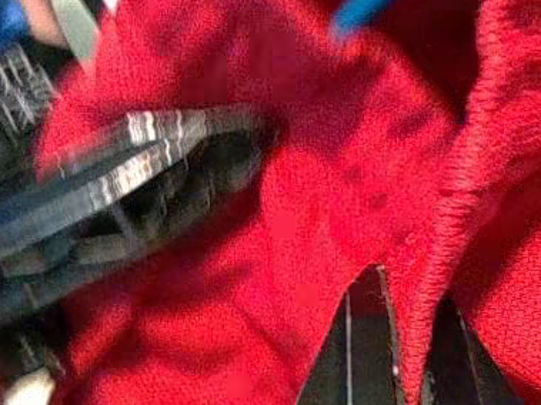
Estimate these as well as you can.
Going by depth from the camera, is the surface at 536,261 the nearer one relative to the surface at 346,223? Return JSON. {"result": true}
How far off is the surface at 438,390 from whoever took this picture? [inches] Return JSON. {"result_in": 2.8}
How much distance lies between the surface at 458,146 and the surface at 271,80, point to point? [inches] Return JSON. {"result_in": 1.9}
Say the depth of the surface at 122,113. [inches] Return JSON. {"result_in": 4.9}
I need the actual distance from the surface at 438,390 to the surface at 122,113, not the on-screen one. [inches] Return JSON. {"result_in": 3.4}
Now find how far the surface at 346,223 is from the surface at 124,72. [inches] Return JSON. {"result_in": 2.1}
